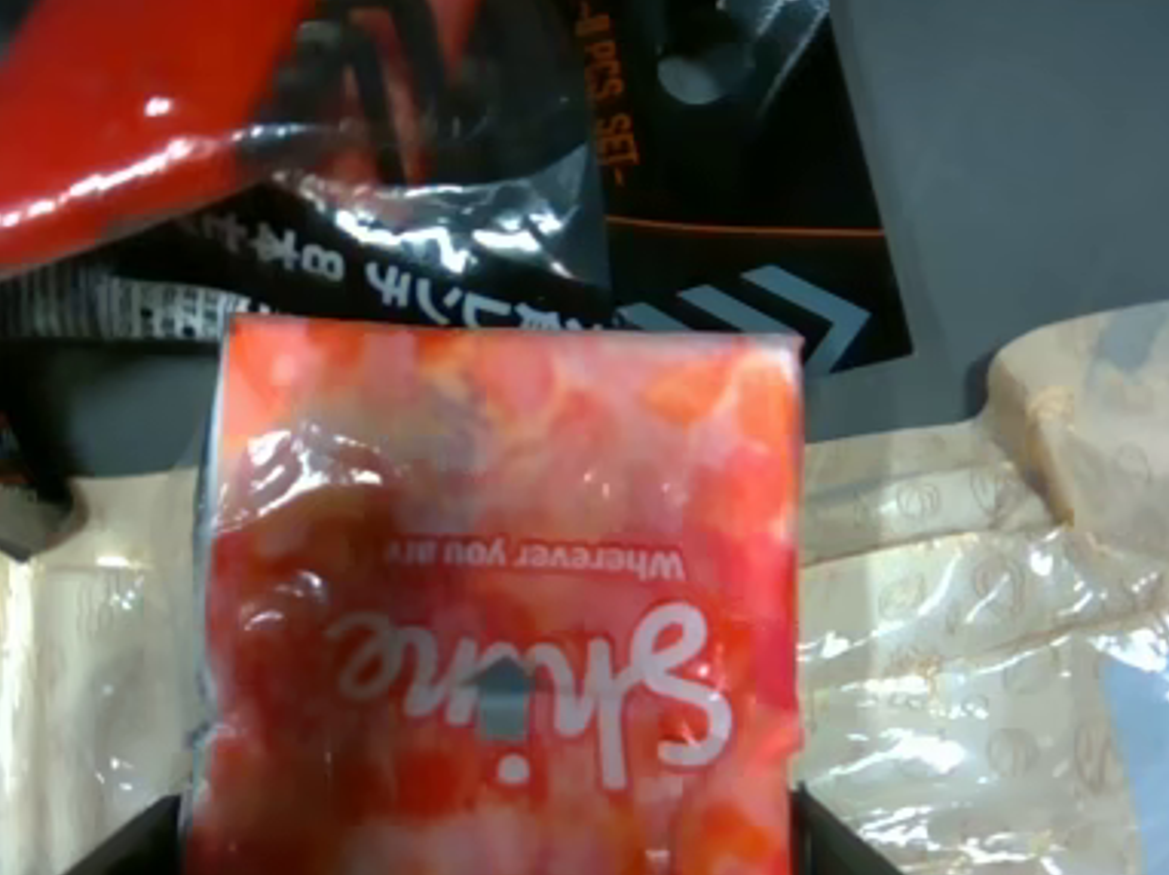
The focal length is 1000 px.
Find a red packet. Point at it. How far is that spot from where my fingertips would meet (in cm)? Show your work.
Where the fingertips would meet: at (477, 849), depth ≈ 9.5 cm
Red packet: at (491, 858), depth ≈ 7.3 cm
Ahead = object depth − fingertip depth = 7.3 − 9.5 = -2.2 cm
Right of the fingertips ≈ 0.1 cm
Down from the fingertips ≈ -0.7 cm
Straight-line distance = √(ahead² + right² + down²) = √((-2.2)² + 0.1² + (-0.7)²) = 2.3 cm
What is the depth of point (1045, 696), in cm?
10.2
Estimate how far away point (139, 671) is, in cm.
11.4
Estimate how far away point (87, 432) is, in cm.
11.9
